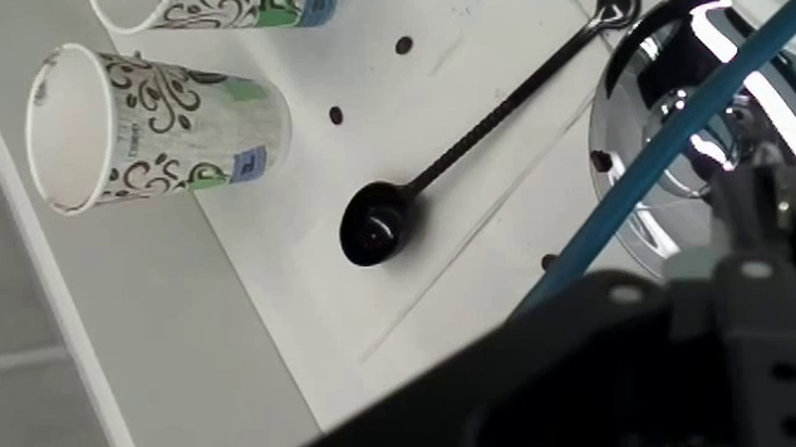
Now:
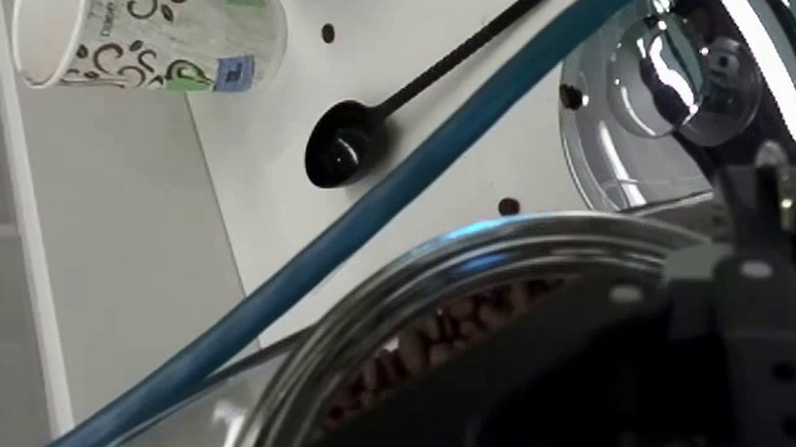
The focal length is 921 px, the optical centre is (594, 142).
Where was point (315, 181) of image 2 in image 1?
[355, 260]
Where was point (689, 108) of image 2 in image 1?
[722, 166]
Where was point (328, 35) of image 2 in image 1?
[336, 117]
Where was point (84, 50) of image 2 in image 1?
[116, 173]
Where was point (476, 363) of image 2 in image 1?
on the gripper
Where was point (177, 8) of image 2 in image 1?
[192, 115]
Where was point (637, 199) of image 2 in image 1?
[679, 247]
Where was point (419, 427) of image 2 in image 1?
on the gripper
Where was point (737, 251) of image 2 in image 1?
on the gripper
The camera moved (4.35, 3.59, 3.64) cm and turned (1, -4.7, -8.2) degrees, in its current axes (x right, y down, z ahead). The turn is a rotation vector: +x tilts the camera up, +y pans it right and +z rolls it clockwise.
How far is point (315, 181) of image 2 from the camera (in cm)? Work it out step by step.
Match in image 1: (355, 260)
Lens distortion: small
Corrected for the turn = (355, 260) rotated by (-1, 4.7, 8.2) degrees = (418, 245)
Shift in x = 418 - 315 = 103 px
Pixels from centre = 418 - 594 = -176 px
Depth = (focal length * move right - pixels from centre * move ahead) / shift = (921 * 4.35 - (-176) * 3.64) / 103 = (4006.35 - (-640.64)) / 103 = 4646.99 / 103 = 45.1 cm
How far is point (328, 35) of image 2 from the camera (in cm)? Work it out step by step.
Match in image 1: (336, 117)
Lens distortion: small
Corrected for the turn = (336, 117) rotated by (-1, 4.7, 8.2) degrees = (421, 103)
Shift in x = 421 - 328 = 93 px
Pixels from centre = 421 - 594 = -173 px
Depth = (focal length * move right - pixels from centre * move ahead) / shift = (921 * 4.35 - (-173) * 3.64) / 93 = (4006.35 - (-629.72)) / 93 = 4636.07 / 93 = 49.9 cm
